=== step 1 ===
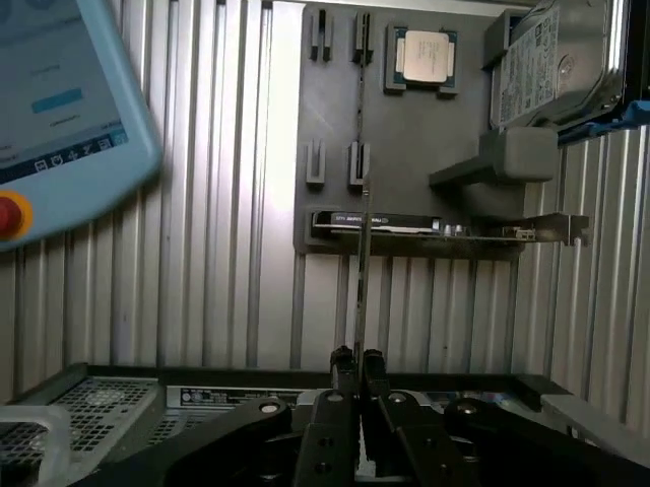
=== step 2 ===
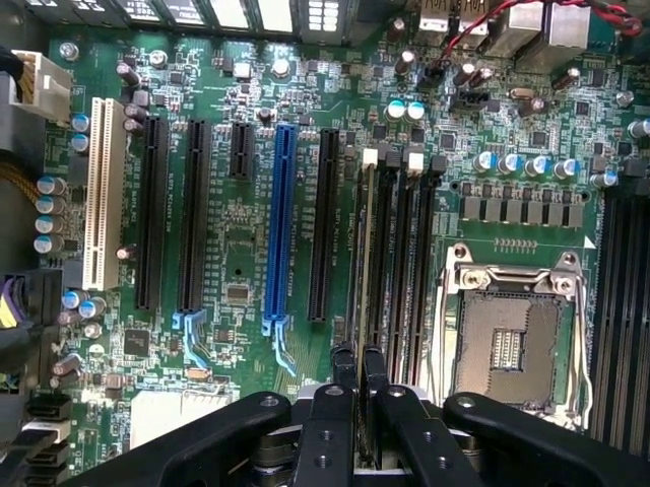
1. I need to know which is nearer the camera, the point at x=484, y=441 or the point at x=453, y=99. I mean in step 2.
The point at x=484, y=441
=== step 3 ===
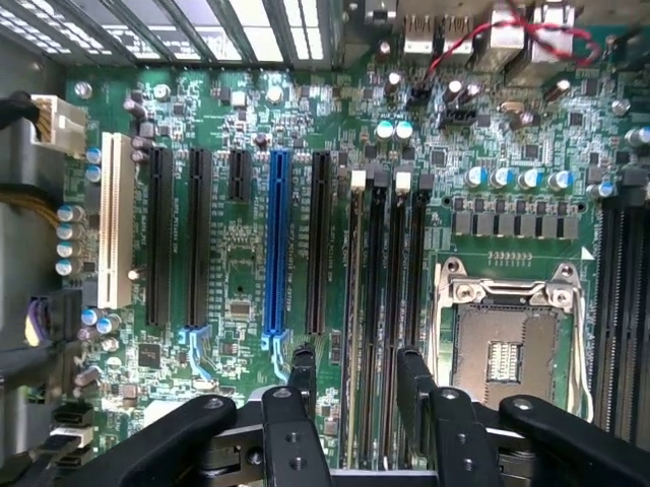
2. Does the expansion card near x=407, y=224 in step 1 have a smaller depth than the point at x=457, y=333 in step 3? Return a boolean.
False
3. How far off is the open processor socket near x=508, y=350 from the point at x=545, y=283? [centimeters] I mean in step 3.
Around 3.8 cm
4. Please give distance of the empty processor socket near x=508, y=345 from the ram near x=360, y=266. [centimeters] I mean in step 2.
Around 8.4 cm
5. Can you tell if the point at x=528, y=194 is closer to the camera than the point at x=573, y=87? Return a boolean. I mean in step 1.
False
